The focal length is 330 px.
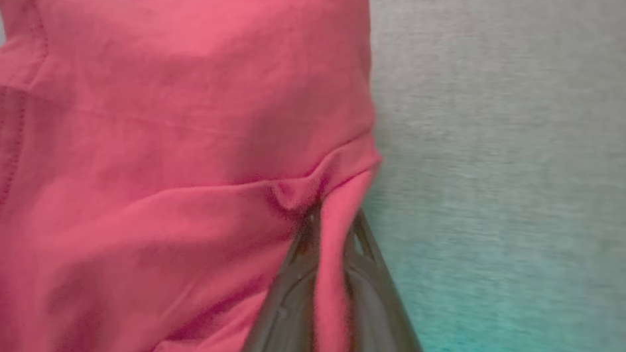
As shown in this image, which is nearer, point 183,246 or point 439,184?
point 183,246

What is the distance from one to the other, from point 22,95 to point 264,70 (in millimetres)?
82

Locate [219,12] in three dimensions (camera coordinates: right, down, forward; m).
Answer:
(-0.027, -0.047, 0.096)

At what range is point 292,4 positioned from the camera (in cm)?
9.0

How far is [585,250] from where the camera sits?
0.097 m

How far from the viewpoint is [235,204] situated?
9.0cm

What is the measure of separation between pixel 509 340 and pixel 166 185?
4.37 inches

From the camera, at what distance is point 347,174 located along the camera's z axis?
0.094m

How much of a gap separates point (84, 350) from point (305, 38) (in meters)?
0.110

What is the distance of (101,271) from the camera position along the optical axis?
0.090 metres

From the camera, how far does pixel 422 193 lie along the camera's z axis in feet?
0.391

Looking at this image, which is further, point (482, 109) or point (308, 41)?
point (482, 109)

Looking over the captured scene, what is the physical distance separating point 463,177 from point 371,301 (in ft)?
0.238

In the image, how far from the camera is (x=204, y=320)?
0.297 feet

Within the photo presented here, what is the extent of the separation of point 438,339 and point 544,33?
14.4 cm

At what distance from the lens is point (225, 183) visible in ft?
0.303

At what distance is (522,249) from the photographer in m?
0.102

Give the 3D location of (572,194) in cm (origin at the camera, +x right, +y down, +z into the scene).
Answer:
(8.9, 0.6, 10.6)

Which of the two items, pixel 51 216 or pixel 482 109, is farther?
pixel 482 109

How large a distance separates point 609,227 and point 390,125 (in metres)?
0.084

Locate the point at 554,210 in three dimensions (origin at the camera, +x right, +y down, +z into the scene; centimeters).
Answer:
(8.2, 1.2, 10.5)
